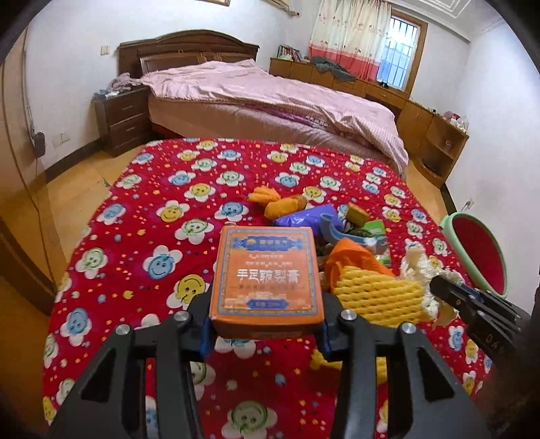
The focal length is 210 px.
Between the red flowered bedspread at x=145, y=255 and the pink cover at x=374, y=124, the one that lies farther from the camera is the pink cover.
The direct distance between the orange box at x=267, y=293 and the pink cover at x=374, y=124 works out to 39.2 in.
Side to side, the width of the orange box at x=267, y=293 is about 1.8 in.
